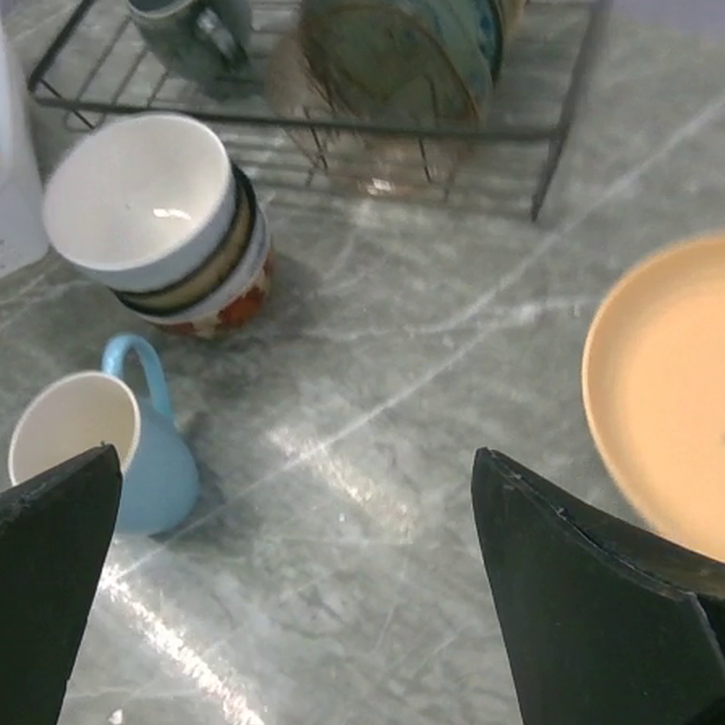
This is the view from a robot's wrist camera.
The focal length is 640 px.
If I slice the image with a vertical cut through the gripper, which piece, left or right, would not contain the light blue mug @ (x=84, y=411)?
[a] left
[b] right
b
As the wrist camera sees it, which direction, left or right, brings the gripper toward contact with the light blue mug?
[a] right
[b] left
b
